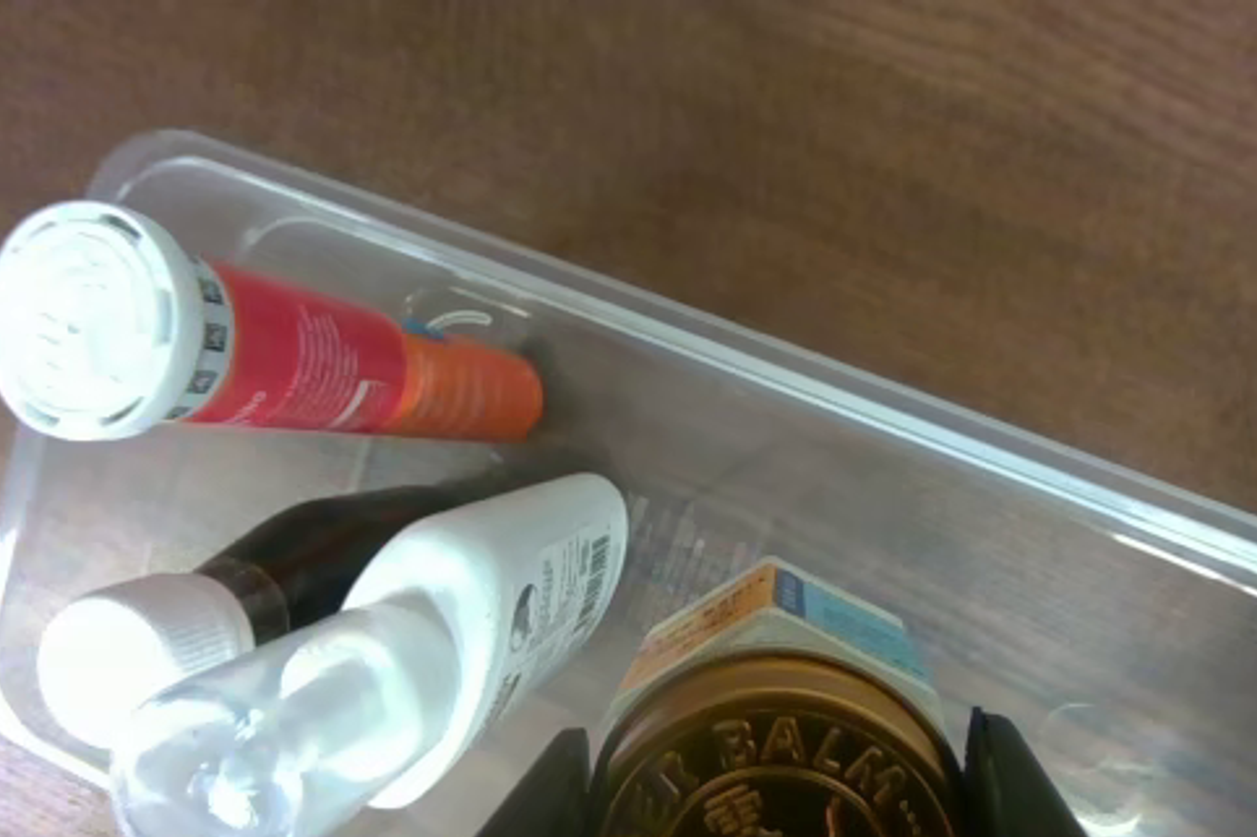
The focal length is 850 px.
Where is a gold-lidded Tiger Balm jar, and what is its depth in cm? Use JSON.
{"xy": [778, 786], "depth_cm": 7.4}
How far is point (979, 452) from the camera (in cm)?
23.7
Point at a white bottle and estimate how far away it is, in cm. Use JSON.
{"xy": [314, 731], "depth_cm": 13.4}
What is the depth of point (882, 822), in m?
0.074
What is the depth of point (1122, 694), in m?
0.234
